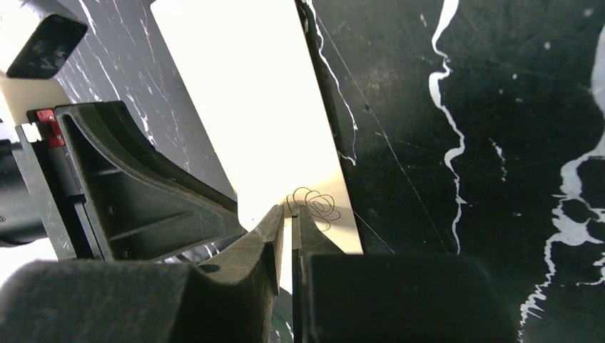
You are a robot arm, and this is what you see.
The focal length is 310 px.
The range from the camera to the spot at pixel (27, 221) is 17 centimeters.
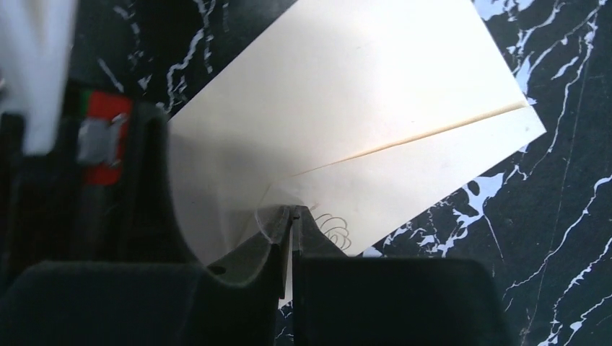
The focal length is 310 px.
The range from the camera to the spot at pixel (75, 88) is 6 centimeters.
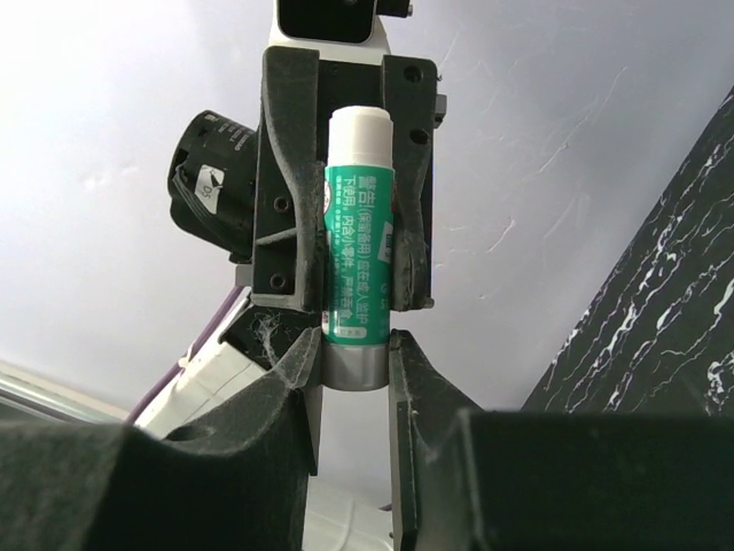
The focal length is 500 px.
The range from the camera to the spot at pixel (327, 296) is 14 centimeters.
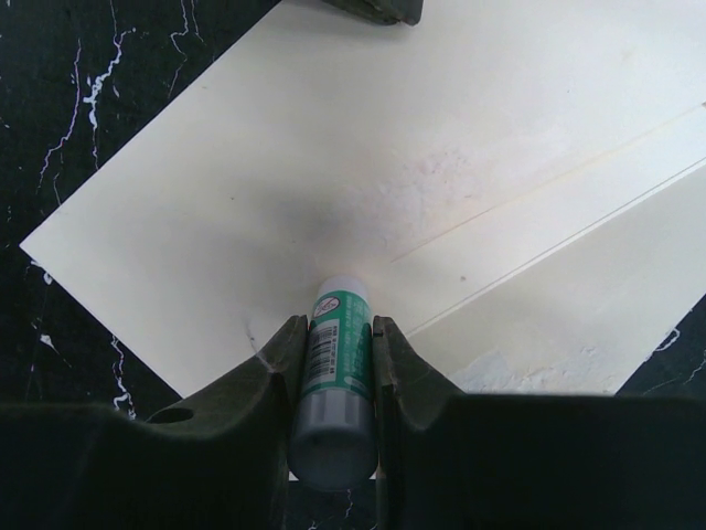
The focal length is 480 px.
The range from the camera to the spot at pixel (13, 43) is 15 centimeters.
